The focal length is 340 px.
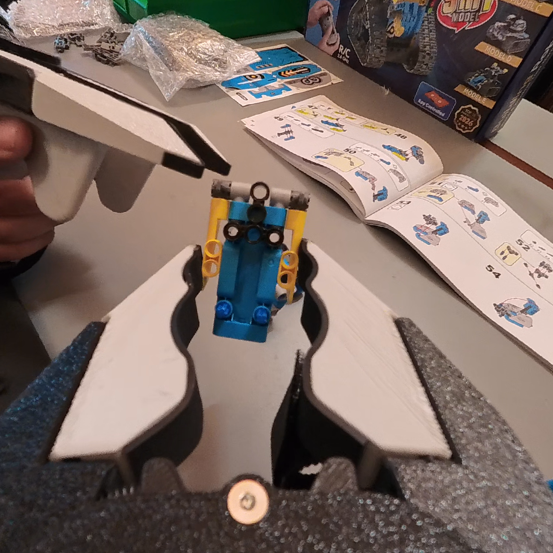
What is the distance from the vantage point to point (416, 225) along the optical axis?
0.30 m

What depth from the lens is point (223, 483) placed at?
0.17m

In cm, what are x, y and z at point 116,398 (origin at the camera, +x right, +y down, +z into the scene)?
(-3.4, 2.5, 6.9)

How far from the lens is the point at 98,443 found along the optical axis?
60 millimetres

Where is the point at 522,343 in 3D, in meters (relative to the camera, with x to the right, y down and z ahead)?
(0.172, 0.047, 0.256)

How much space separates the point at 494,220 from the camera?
1.073 feet

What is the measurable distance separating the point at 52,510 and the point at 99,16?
0.61m

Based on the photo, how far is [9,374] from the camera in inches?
6.57

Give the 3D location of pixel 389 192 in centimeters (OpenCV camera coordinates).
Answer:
(10.2, -7.7, 32.6)

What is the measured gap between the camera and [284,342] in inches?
9.01

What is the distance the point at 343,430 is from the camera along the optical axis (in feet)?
0.22

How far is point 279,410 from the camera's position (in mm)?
200

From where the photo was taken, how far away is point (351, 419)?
0.224ft
